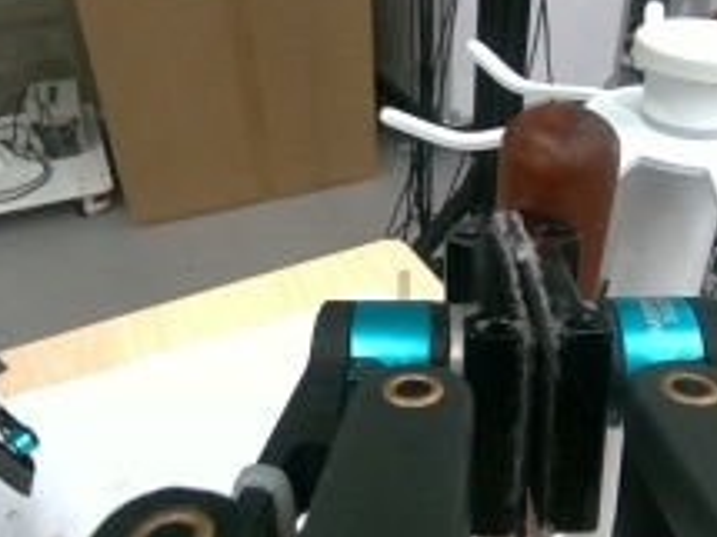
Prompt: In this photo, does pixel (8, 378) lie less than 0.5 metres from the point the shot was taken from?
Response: no

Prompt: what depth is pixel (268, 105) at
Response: 2.0 metres

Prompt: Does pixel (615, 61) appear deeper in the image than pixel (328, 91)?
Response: yes

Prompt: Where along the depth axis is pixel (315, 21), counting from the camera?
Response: 1.9 metres

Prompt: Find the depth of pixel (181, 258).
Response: 1.9 metres

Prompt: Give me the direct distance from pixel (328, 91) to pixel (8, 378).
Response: 1.5 metres

